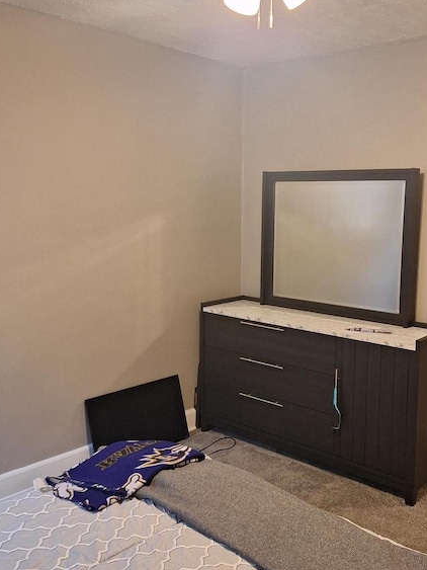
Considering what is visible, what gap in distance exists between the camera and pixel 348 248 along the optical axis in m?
3.44

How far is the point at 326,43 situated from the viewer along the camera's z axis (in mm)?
3229

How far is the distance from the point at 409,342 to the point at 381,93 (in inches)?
56.4

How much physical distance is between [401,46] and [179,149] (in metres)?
1.40

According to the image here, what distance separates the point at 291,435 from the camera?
342 centimetres

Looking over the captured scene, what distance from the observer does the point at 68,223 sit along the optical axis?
10.3ft

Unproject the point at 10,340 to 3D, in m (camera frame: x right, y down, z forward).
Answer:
(-0.99, 0.27, 2.97)

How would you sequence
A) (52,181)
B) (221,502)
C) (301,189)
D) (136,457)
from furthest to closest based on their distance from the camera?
(301,189), (52,181), (136,457), (221,502)

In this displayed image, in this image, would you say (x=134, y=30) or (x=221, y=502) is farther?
(x=134, y=30)

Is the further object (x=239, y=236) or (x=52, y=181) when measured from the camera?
(x=239, y=236)

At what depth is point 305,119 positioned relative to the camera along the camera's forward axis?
12.0ft

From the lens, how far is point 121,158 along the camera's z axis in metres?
3.35

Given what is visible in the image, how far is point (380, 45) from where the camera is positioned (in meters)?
3.23

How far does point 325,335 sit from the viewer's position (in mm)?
3185

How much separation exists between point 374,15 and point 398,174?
849 mm

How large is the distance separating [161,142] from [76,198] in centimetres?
68

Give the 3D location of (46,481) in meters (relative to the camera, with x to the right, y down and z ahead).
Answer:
(-0.65, 0.76, 2.36)

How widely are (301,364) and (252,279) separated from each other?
941 mm

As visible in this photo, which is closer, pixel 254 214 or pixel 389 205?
pixel 389 205

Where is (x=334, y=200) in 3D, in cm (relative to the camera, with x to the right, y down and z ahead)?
(72, -50, 348)

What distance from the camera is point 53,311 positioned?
3120 millimetres

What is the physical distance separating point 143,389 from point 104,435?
0.37 metres

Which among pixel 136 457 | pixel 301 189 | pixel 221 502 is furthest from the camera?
pixel 301 189
